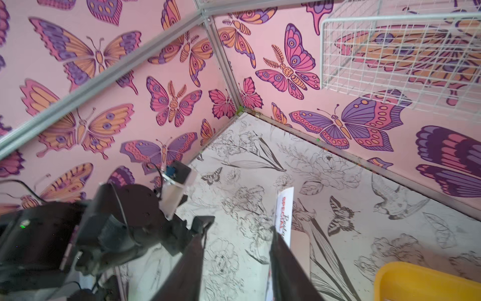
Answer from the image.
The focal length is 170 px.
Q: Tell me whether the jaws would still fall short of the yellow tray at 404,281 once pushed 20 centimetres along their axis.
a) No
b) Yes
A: a
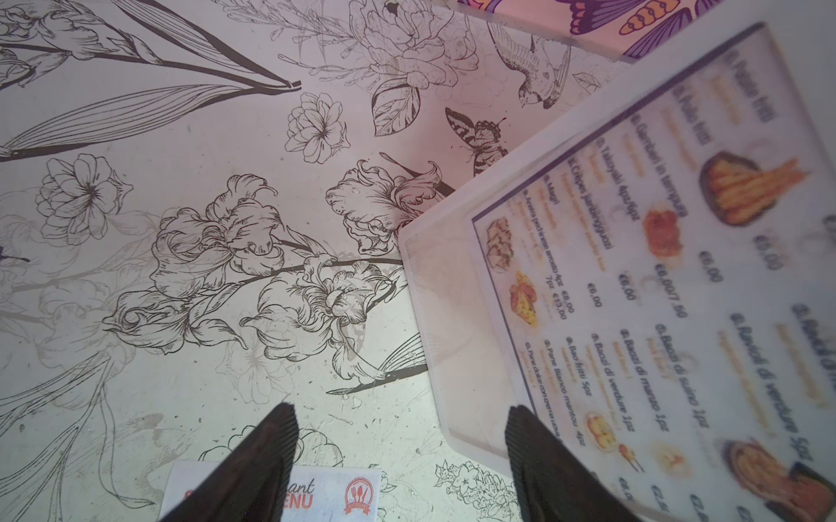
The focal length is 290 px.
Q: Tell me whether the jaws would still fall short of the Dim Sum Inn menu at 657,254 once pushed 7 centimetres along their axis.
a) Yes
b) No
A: b
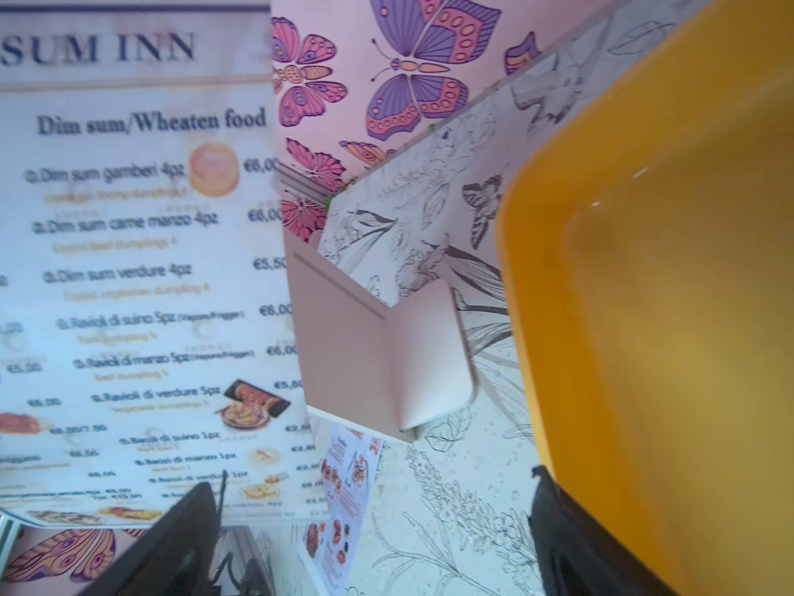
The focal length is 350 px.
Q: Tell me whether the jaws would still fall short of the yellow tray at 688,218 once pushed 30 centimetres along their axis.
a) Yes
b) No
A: b
